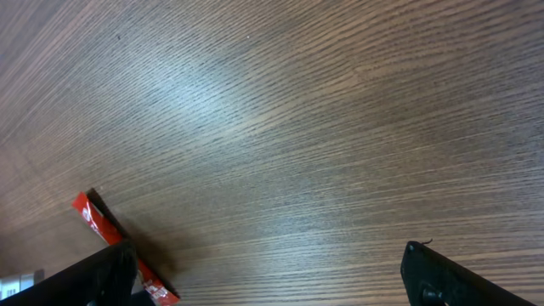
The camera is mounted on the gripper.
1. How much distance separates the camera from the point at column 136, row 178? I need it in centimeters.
That's 25.7 cm.
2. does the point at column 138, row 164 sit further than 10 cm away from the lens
Yes
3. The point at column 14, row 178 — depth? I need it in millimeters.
Looks like 343 mm.
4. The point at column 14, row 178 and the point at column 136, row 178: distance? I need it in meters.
~0.214 m
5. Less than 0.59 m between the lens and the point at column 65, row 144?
Yes
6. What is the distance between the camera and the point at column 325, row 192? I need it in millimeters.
Estimated at 190 mm.
